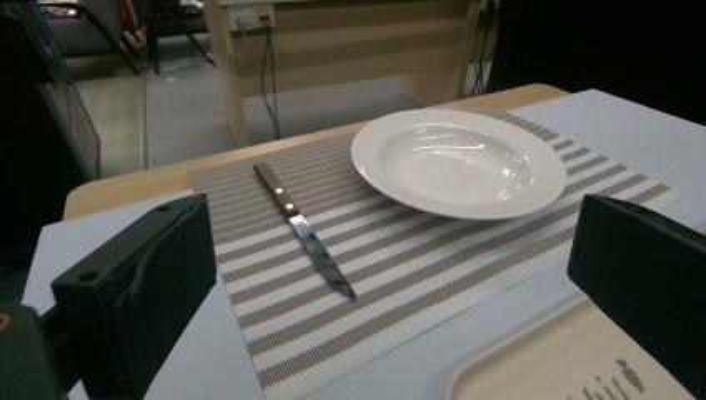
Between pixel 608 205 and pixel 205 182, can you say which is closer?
pixel 608 205

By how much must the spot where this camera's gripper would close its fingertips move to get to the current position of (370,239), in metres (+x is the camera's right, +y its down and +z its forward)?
(0.005, 0.032, 0.207)

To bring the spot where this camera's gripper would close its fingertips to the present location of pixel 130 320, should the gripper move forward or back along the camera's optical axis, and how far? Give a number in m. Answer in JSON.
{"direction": "back", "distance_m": 0.052}

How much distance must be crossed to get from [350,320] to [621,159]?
40.3cm

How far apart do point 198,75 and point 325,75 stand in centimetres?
151.4

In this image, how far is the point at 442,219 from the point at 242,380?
216 millimetres

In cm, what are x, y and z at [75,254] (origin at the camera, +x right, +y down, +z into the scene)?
(-23.1, 4.5, 29.9)

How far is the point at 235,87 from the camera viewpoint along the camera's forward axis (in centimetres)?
148.1

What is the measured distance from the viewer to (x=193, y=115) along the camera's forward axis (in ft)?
6.959

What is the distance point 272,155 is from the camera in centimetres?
44.4

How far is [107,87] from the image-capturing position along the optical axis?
8.236 ft

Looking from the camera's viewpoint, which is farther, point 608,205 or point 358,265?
point 358,265

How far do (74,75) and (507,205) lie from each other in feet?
11.227

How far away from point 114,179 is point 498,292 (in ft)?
1.422

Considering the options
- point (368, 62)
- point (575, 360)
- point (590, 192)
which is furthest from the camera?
point (368, 62)

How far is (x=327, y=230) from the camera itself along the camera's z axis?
327 millimetres

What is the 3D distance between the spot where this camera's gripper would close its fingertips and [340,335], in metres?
0.159

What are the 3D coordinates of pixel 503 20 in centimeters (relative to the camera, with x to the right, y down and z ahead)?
(58.5, -69.8, 139.7)

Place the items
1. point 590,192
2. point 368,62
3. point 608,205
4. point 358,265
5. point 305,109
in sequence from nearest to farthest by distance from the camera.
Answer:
point 608,205, point 358,265, point 590,192, point 368,62, point 305,109

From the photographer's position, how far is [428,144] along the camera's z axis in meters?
0.433

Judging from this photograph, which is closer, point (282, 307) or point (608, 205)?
point (608, 205)

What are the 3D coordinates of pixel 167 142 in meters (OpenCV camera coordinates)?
(-0.964, -0.300, 1.866)

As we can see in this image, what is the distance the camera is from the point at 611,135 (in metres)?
0.488

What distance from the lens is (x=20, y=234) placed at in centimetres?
107.9

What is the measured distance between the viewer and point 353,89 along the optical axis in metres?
2.458

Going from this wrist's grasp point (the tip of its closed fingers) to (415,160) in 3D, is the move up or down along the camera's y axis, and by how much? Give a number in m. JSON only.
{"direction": "up", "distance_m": 0.047}

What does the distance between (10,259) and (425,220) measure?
130.0 cm
